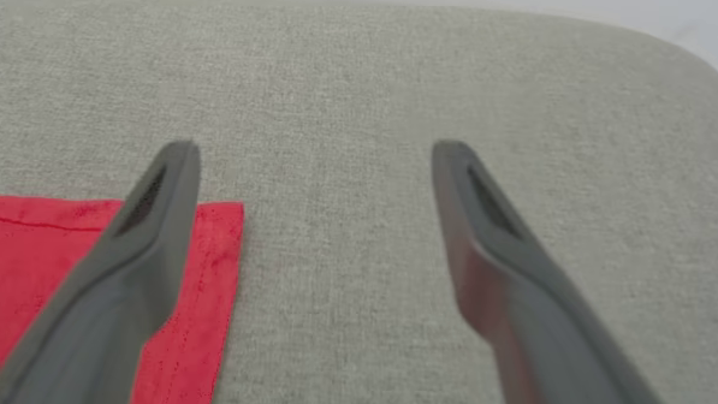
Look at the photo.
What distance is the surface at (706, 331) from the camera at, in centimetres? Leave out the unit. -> 24.0
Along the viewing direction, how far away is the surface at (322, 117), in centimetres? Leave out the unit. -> 28.1
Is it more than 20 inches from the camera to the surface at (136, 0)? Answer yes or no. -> no
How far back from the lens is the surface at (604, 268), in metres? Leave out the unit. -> 0.250
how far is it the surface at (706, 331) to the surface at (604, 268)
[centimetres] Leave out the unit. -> 4.2
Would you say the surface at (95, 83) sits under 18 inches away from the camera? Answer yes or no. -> yes
